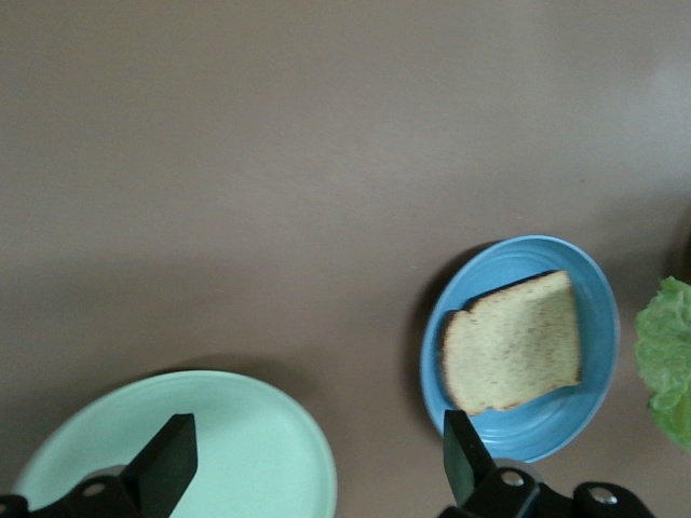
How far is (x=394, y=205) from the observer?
331 millimetres

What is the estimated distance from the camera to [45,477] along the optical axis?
255mm

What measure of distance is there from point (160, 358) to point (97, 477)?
19.1cm

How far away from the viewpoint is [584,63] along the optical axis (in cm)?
37.8

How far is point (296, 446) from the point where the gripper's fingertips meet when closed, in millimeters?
165

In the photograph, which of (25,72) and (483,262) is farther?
(483,262)

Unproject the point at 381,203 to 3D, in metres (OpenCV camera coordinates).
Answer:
(0.026, -0.047, 0.328)

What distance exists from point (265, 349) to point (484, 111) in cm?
26.3

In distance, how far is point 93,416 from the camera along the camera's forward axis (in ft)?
0.855

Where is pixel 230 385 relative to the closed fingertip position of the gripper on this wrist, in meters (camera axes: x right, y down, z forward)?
(-0.071, 0.022, 0.122)

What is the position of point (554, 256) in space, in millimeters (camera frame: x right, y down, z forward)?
(179, -7, 364)

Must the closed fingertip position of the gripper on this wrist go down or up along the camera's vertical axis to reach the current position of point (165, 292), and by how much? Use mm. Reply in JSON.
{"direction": "up", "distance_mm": 42}

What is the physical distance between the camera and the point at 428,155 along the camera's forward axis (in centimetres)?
33.7

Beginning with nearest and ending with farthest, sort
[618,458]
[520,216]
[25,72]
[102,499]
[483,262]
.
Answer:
[102,499] → [25,72] → [483,262] → [520,216] → [618,458]

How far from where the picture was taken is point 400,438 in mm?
349

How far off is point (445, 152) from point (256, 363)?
0.223m

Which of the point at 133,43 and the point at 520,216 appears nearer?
the point at 133,43

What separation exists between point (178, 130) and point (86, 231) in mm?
88

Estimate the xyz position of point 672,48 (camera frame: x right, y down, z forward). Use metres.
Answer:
(0.317, -0.212, 0.408)

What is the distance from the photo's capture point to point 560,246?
0.357m

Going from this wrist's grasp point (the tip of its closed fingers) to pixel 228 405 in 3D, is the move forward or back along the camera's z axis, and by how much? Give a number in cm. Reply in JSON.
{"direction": "forward", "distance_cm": 12.9}

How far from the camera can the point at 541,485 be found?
0.103 metres

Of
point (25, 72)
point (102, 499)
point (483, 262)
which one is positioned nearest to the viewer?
point (102, 499)

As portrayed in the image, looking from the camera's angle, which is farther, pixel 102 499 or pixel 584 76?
pixel 584 76

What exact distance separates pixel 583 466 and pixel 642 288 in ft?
0.625

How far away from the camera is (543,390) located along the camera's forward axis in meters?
0.372

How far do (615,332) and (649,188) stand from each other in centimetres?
15.4
